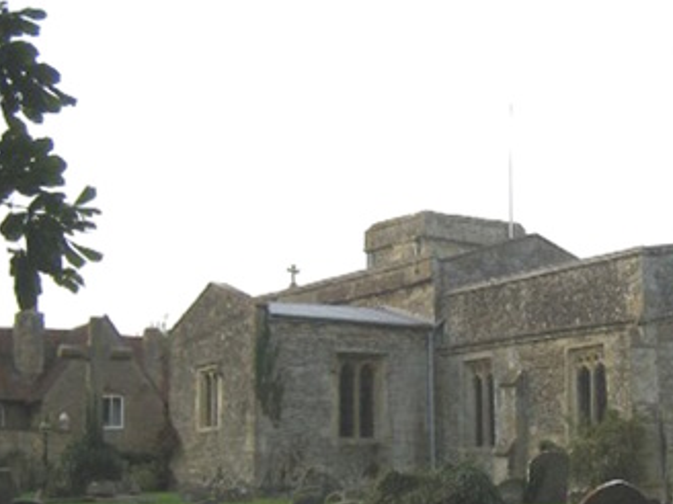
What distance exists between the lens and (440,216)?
46785mm

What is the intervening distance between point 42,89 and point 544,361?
24513 millimetres

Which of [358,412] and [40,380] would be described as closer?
[358,412]

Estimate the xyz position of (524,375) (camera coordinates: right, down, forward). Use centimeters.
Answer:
(462, 306, 3057)

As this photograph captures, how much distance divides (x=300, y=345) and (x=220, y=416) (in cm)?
366

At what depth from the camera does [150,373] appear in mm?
47463

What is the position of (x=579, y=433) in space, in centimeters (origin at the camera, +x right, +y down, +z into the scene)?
(535, 400, 2718)

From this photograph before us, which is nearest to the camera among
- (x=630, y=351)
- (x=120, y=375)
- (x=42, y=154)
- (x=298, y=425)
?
(x=42, y=154)

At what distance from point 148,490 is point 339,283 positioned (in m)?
9.35

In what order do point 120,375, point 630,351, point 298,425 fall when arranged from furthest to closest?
point 120,375 → point 298,425 → point 630,351

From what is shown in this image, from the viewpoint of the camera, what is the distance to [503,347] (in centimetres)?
3159

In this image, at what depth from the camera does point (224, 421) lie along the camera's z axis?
34.5m

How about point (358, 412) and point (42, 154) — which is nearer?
point (42, 154)

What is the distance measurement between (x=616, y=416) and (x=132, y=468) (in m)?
16.8

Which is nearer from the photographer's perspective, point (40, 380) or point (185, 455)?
point (185, 455)

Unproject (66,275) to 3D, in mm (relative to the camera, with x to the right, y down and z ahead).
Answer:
(-1235, 113, 5926)

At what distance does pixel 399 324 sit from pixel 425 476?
14.2 m

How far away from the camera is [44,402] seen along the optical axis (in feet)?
142

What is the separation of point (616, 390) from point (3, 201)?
75.9ft

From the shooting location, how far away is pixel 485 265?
1416 inches

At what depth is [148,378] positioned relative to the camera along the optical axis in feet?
146

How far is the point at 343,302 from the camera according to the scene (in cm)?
4076

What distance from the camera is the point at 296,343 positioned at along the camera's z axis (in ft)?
108
